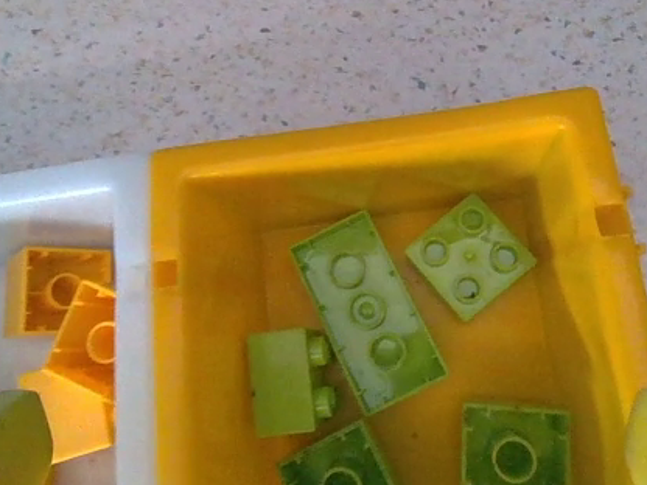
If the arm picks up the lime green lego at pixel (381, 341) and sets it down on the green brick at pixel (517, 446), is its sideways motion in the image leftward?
No
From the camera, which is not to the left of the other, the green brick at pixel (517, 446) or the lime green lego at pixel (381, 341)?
The green brick
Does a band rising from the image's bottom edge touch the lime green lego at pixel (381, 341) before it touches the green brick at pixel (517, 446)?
No
